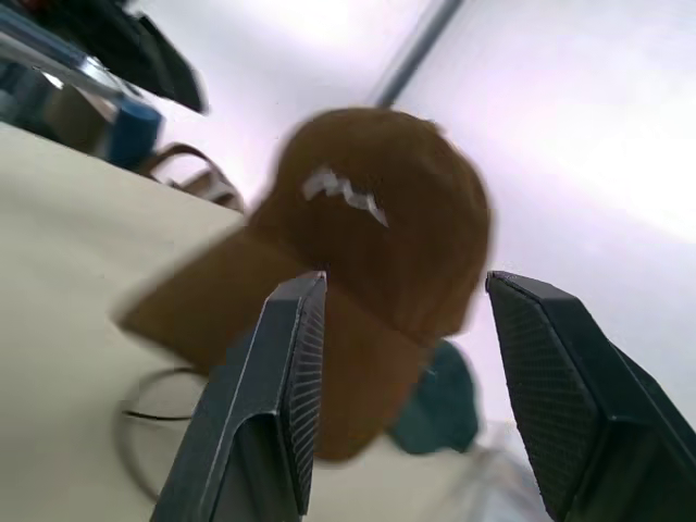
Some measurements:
**Question:** When you look at this photo, can you tell me which of the two, the surface at (119, 421) or the surface at (299, 460), is positioned farther away from the camera that took it? Reply in plain English.
**Answer:** The surface at (119, 421) is farther.

**Question:** When you look at this photo, can you tell me which of the two, the surface at (145, 389) or the surface at (298, 320), is positioned farther away from the camera that took it? Reply in plain English.
**Answer:** The surface at (145, 389) is farther.

**Question:** Is the separation between the surface at (612, 347) and the camera under 9 cm?
**Answer:** Yes.

**Question:** distance the surface at (145, 389) and the surface at (612, 347)
Reply in plain English.
**Answer:** Close to 35.8 cm.

**Question:** Find the depth of the surface at (539, 435). Reply in plain English.
**Answer:** Somewhere near 7.4 cm.

